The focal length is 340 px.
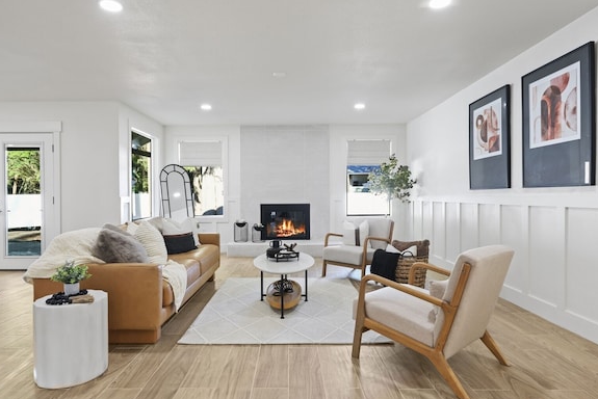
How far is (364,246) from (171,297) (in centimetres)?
257

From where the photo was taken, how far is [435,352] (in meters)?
2.05

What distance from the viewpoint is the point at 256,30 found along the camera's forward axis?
293 centimetres

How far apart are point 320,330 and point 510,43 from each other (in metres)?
3.20

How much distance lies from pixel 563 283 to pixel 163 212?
5910 mm

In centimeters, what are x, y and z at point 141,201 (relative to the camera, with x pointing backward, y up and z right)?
(-615, -3, -291)

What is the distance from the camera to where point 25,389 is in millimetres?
2026

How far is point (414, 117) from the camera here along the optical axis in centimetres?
646

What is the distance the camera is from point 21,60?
3530 mm

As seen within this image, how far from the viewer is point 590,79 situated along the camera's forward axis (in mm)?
2742

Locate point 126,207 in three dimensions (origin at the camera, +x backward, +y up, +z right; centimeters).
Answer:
(-521, -12, -272)

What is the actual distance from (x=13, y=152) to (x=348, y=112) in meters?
5.48

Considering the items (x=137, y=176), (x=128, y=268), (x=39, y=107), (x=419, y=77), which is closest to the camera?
(x=128, y=268)

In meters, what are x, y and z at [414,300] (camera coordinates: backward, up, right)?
(-2.46, -0.73, 0.83)

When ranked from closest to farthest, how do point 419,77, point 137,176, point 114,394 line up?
point 114,394 < point 419,77 < point 137,176

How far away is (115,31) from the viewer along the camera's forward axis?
2917 mm

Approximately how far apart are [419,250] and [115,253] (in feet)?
10.7

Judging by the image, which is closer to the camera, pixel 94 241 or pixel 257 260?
pixel 94 241

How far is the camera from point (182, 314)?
3.33 metres

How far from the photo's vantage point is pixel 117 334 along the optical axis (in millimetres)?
2640

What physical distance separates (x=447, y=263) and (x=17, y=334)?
5098 mm

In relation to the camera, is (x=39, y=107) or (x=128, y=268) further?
(x=39, y=107)
